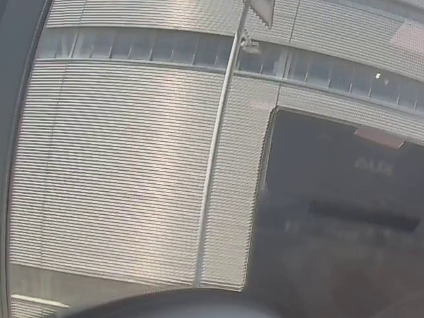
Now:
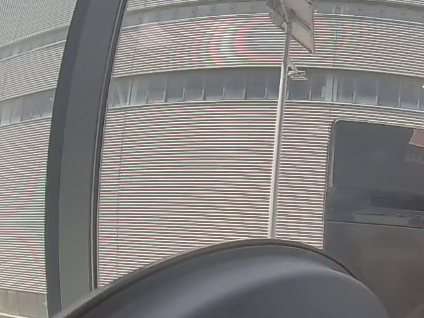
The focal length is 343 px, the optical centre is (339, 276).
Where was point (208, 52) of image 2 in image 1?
[162, 12]
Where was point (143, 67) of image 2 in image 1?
[92, 19]
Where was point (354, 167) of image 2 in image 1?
[297, 166]
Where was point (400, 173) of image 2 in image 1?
[349, 180]
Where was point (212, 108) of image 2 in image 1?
[152, 73]
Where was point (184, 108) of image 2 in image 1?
[121, 71]
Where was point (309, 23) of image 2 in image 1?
out of view
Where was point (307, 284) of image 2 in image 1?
out of view
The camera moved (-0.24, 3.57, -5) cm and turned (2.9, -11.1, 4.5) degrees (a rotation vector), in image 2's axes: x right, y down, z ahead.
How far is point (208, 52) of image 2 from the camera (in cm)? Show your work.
Match in image 1: (162, 12)
Lens distortion: too large to triangulate
Depth by eye ≈ 91.1 cm
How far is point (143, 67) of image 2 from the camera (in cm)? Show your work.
Match in image 1: (92, 19)
Lens distortion: too large to triangulate
Depth by eye ≈ 90.7 cm
